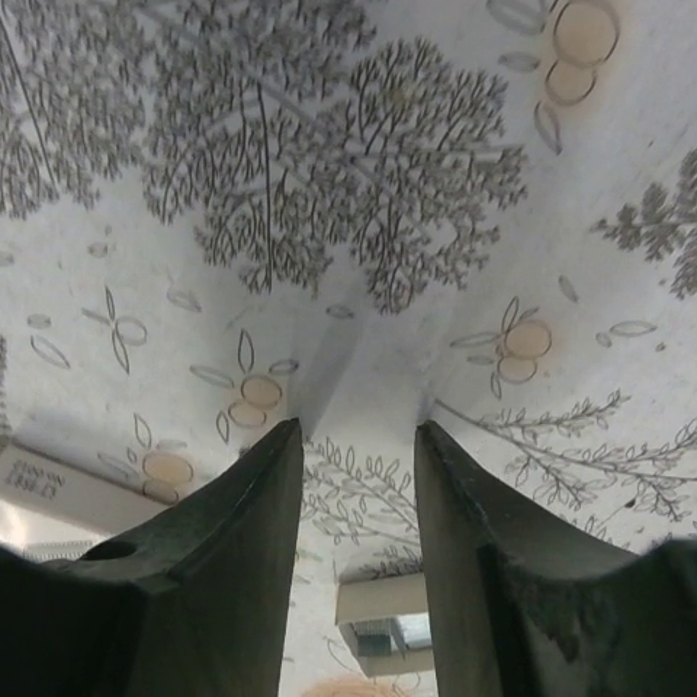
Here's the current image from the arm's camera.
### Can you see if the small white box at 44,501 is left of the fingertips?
Yes

